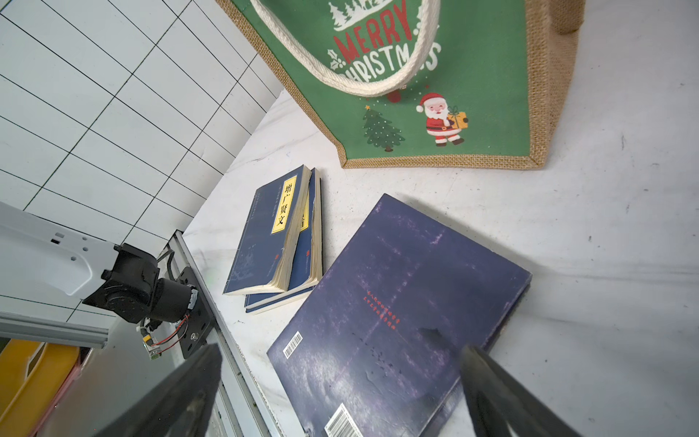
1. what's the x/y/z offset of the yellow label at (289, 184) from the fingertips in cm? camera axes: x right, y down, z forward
[-8.0, -10.1, 29.7]
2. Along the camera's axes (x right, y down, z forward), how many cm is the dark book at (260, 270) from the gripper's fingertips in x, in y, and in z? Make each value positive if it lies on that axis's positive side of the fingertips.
[-10.6, 1.5, 23.2]
